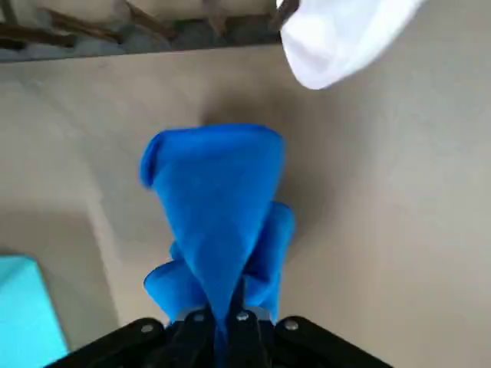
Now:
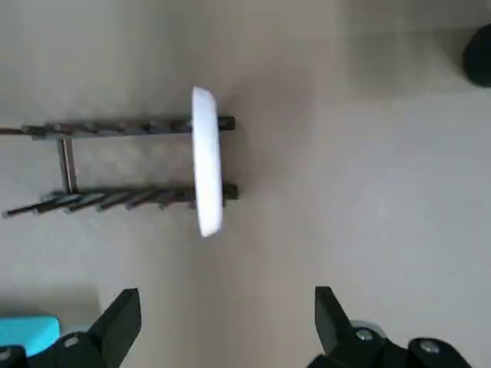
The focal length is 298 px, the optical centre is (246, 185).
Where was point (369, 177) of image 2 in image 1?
out of view
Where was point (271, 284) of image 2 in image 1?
[378, 206]
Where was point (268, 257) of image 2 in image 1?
[380, 161]
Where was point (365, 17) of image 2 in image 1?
out of view
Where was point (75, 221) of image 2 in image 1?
[28, 95]
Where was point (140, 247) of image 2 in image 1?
hidden
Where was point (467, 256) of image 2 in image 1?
out of view
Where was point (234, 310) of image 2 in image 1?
[313, 245]
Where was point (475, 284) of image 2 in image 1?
out of view
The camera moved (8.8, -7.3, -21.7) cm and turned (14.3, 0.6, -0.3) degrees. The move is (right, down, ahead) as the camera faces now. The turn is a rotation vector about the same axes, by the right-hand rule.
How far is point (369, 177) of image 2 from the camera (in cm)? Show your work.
Match in image 1: out of view, so can't triangulate
Estimated depth ≈ 48.1 cm
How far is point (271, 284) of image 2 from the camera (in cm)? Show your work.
Match in image 1: (378, 206)
Lens distortion: small
Without the rotation = (378, 206) rotated by (-14.3, -0.6, 0.3) degrees = (381, 284)
Disparity in x = 381 − 271 = 110 px
Pixels from centre = 381 − 246 = 135 px
Depth = (focal length × move right − pixels from centre × move ahead) ÷ disparity = (298 × 8.8 − 135 × (-21.7)) ÷ 110 = (2622.4 − (-2929.5)) ÷ 110 = 5551.9 ÷ 110 = 50.5 cm
